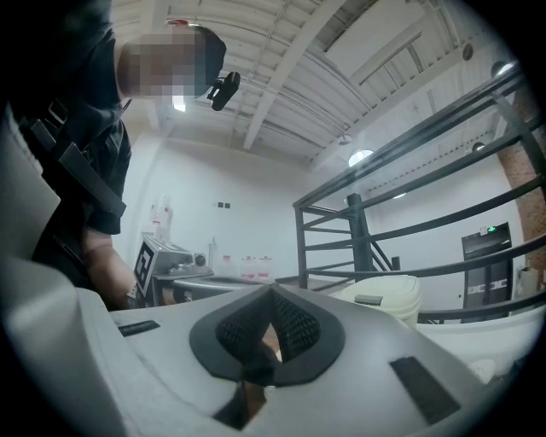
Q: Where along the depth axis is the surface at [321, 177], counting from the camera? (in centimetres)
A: Around 371.3cm.
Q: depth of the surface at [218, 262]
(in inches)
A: Around 77.7in.
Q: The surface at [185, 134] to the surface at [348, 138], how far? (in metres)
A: Around 3.418m.
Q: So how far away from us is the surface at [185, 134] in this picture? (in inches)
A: Around 89.1in.
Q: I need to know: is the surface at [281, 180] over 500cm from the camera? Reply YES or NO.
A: NO.
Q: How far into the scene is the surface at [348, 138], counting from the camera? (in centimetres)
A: Around 206.3cm.
